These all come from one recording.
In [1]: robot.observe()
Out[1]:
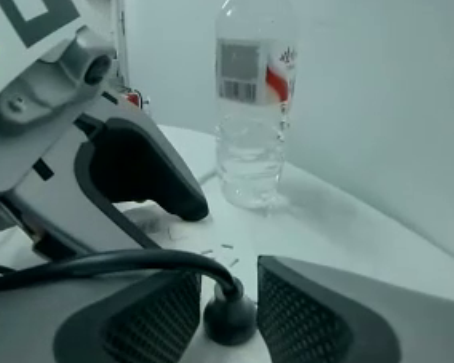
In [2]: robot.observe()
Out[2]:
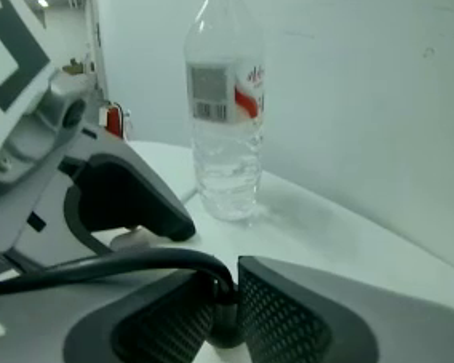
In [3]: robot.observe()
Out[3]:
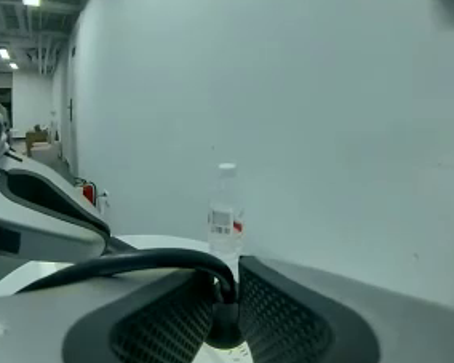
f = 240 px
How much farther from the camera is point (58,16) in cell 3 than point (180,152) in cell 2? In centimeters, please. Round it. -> 230 cm
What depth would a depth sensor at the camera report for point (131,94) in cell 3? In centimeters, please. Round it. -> roughly 103 cm
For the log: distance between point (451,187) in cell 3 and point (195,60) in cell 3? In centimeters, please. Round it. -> roughly 65 cm
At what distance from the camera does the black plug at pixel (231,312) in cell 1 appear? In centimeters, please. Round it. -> roughly 12 cm
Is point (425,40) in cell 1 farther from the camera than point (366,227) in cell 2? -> no
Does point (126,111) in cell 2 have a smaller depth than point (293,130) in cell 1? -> no
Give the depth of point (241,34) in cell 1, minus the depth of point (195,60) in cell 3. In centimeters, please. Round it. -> -48 cm
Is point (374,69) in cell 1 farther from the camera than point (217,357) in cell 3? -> no
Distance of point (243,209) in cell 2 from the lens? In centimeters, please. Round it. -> roughly 24 cm
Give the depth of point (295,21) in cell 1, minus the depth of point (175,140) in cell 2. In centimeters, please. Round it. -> -62 cm
